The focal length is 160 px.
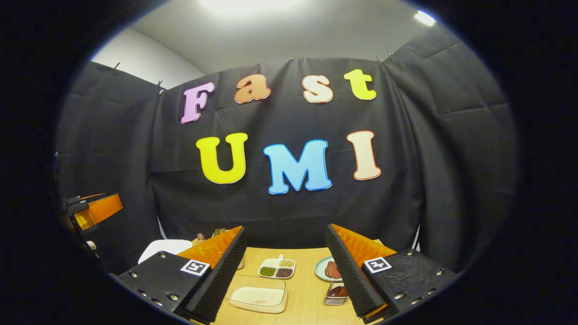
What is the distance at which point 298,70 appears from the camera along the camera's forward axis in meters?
0.920

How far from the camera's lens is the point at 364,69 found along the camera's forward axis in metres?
0.902

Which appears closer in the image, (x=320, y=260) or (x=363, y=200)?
(x=320, y=260)

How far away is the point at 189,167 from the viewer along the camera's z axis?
33.39 inches

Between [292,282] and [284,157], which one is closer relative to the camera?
[292,282]

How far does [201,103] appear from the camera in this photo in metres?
0.875

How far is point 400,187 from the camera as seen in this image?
0.753m

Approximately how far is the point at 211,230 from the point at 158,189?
0.504 m

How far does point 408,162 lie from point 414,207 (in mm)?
311

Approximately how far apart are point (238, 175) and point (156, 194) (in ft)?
2.217

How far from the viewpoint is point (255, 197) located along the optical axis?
0.858 metres

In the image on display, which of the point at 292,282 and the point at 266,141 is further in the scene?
the point at 266,141

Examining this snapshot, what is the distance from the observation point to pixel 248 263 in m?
0.593

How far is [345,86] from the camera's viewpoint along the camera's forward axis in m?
0.888

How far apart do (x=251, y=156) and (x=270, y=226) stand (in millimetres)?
475

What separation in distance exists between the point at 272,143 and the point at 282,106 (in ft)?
0.868

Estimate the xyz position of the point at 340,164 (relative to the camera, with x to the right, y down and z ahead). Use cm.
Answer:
(28.4, 1.5, 84.2)

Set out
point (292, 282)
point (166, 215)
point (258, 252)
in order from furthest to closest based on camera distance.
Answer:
point (166, 215) > point (258, 252) > point (292, 282)

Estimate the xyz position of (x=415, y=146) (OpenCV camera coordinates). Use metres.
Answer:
(0.774, -0.109, 0.722)

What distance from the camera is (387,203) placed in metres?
0.772

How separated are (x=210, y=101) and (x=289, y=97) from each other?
21.01 inches

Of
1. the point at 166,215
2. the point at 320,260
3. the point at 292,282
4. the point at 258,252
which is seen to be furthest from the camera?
the point at 166,215

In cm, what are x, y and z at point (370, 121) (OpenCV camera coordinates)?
(49.8, -28.3, 84.4)
